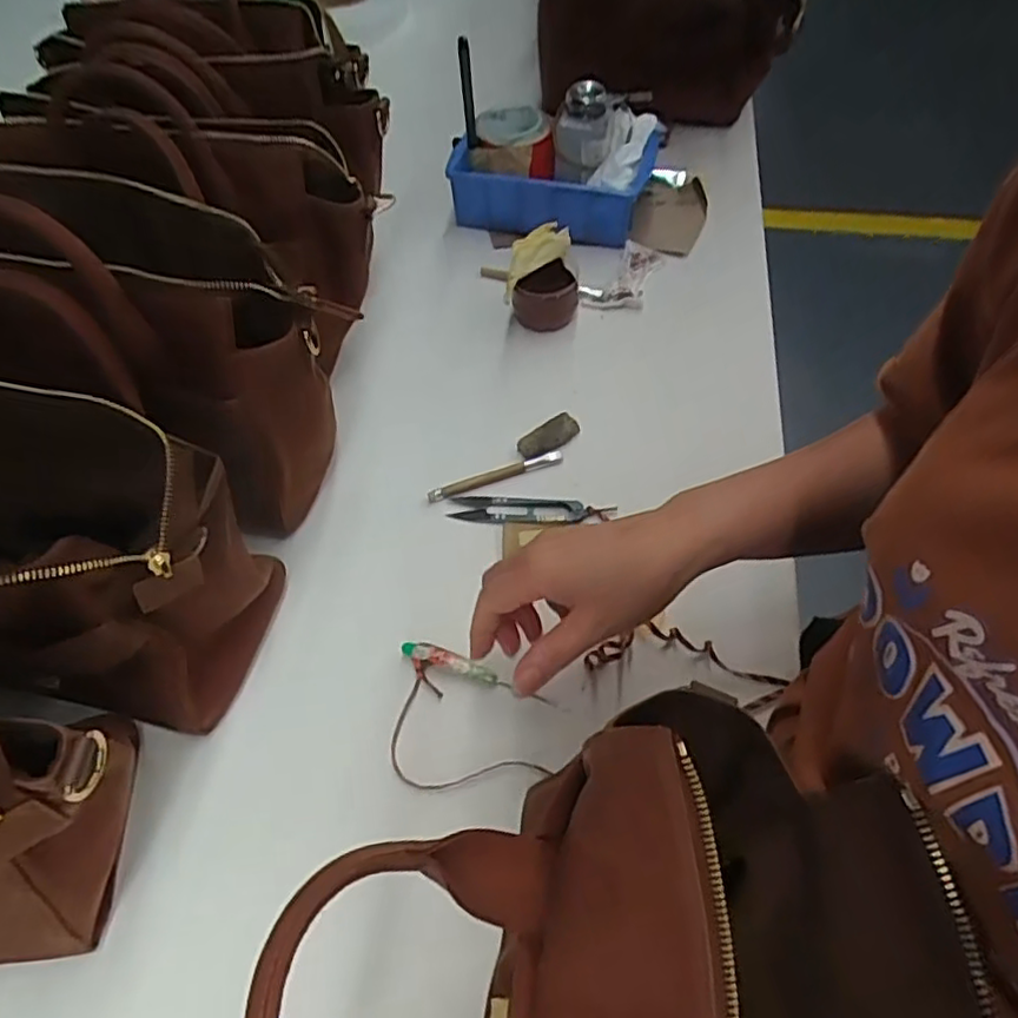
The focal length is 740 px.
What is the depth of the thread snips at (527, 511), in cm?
56.5
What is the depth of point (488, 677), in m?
0.475
